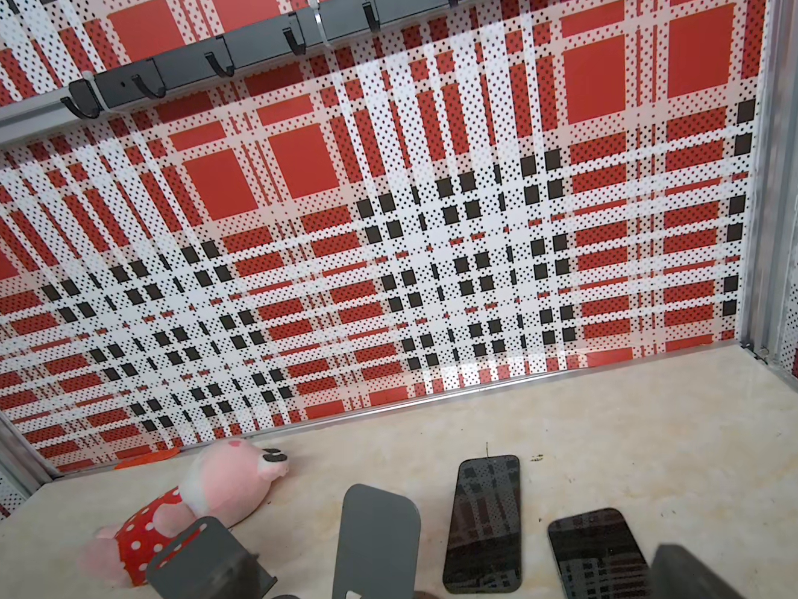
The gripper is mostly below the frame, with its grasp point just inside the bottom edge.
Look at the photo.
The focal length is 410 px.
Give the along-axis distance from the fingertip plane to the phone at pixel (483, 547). Roughly 0.202 meters ahead of the tips.
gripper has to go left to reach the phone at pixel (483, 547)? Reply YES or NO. NO.
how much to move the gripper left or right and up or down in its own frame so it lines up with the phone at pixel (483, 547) You'd move 0.028 meters right and 0.238 meters down.
